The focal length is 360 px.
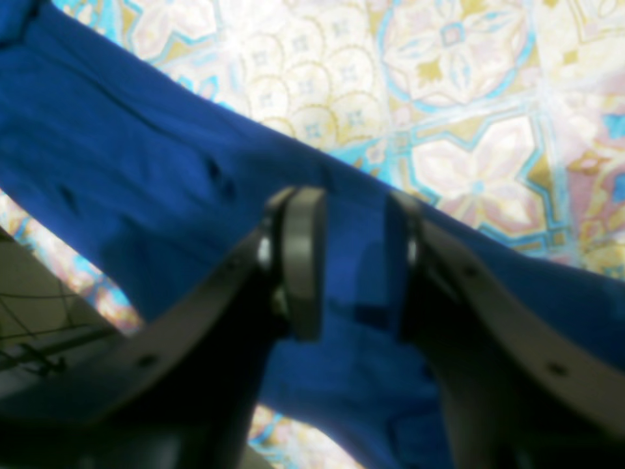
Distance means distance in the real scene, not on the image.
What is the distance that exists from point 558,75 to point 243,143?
0.181 m

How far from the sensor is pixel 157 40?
0.262 meters

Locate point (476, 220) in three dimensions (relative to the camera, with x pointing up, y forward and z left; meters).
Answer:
(0.008, 0.194, -0.094)

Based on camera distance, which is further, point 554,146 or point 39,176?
point 39,176

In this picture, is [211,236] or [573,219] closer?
[573,219]

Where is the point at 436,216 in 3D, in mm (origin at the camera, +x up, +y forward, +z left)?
(10, 198, -72)

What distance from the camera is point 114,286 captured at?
0.882ft

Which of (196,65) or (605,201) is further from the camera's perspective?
(196,65)

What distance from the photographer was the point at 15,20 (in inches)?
11.67

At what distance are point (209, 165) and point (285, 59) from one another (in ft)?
0.276

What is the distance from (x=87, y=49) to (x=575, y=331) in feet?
1.184

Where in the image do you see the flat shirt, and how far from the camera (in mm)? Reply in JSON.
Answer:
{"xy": [126, 183], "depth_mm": 239}

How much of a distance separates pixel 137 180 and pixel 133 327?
106 mm

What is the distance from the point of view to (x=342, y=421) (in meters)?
0.194

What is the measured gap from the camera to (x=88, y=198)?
0.245m

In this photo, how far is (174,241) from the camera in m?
0.228

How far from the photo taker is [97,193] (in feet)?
0.799

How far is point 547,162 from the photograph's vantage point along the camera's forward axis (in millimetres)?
182
